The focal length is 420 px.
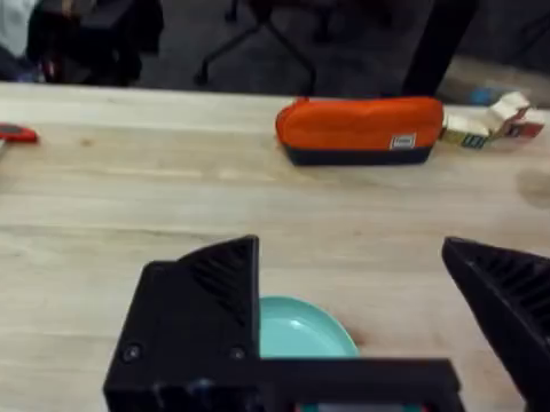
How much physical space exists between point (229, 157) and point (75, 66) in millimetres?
871

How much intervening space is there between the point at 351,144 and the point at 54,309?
42.9cm

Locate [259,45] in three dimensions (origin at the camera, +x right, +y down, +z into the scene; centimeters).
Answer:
(-8.4, -86.3, 224.4)

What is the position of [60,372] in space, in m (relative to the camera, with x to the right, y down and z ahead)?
(-0.224, 0.174, 0.426)

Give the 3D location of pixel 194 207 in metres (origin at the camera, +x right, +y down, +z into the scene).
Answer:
(-0.109, 0.002, 0.557)

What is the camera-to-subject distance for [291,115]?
566 millimetres

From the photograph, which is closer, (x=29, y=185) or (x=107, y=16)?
(x=29, y=185)

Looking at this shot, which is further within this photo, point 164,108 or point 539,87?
point 539,87

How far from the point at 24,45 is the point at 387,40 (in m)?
1.834

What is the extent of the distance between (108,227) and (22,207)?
0.397ft

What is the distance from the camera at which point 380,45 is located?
2.313 meters

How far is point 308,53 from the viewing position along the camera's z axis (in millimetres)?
2228

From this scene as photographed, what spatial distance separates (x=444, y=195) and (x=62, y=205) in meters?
0.524

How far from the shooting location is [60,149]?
604 millimetres

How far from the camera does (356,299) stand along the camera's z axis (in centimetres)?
49.7

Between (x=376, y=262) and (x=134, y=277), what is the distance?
297 millimetres

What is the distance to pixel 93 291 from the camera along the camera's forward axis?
480 mm

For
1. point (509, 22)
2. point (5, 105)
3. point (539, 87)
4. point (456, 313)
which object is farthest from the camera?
point (509, 22)

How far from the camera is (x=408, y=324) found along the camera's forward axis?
48.4 cm

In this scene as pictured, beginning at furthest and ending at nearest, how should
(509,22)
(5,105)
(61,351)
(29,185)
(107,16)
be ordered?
(509,22) > (107,16) > (5,105) > (29,185) > (61,351)

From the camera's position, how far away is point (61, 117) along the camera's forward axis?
2.109 ft

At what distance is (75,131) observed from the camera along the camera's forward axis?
2.059ft

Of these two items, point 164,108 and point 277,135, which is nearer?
point 277,135
